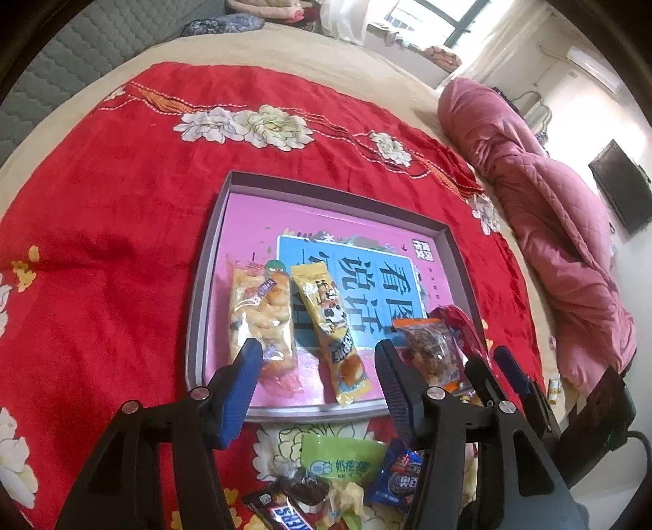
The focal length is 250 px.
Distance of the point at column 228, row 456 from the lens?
I'd say 14.1 centimetres.

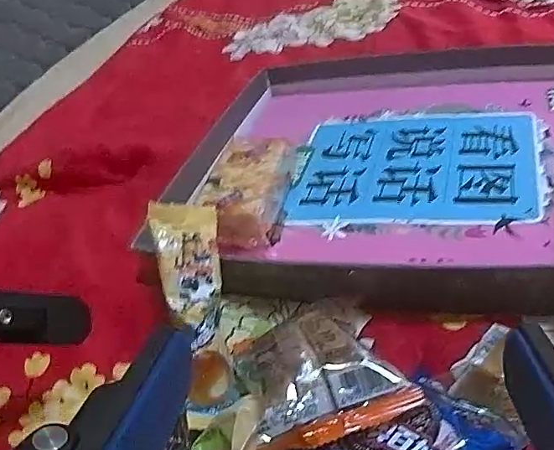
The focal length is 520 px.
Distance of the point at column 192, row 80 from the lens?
I'd say 53.6 centimetres.

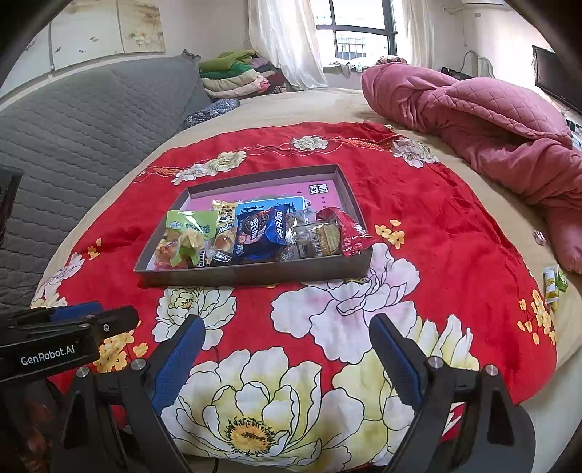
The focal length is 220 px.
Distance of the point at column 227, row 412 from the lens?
I'd say 14.8 centimetres.

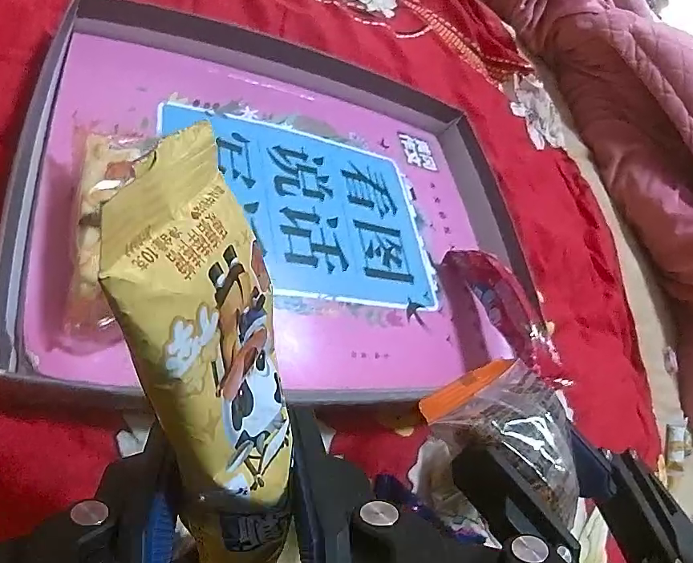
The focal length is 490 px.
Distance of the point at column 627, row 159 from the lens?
I'd say 65.5 centimetres.

